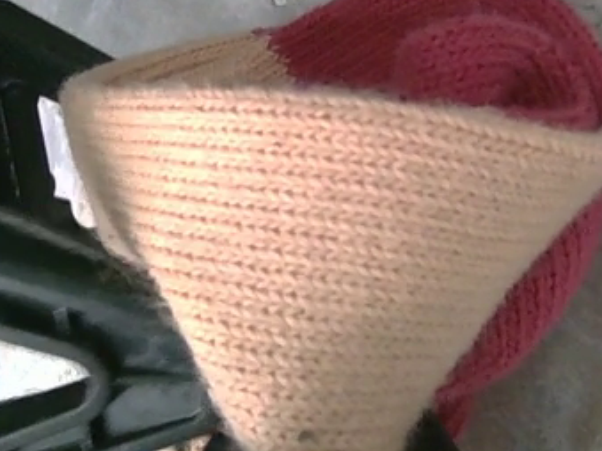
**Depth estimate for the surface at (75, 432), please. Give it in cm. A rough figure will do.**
8

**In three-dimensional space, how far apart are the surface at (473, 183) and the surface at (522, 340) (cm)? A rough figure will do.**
3

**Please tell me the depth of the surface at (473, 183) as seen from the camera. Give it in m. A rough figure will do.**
0.06

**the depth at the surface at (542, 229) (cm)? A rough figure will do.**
7

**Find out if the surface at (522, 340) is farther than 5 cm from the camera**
Yes

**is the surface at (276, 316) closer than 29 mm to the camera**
No

